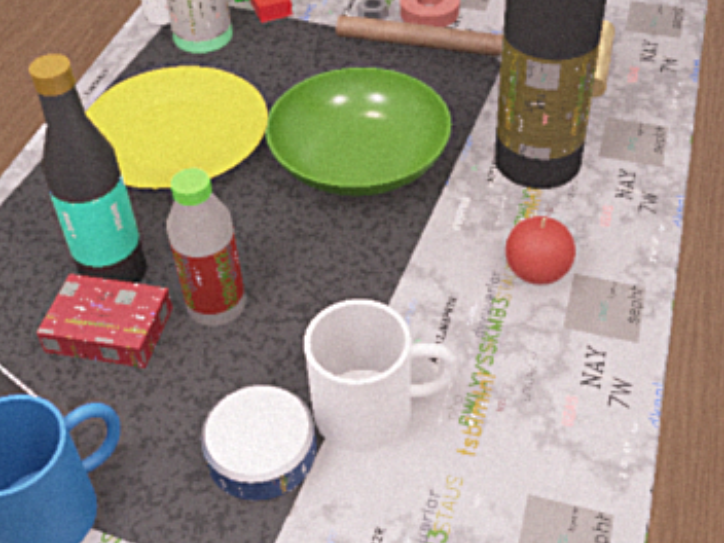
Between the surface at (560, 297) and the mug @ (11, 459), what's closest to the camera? the mug @ (11, 459)
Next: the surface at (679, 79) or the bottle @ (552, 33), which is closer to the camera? the bottle @ (552, 33)
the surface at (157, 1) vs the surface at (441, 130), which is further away the surface at (157, 1)
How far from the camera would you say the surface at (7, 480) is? 77.4 cm
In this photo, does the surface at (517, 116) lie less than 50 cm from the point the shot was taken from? no
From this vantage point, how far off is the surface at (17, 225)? 97.6 cm
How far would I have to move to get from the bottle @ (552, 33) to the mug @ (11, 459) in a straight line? 55.0 cm
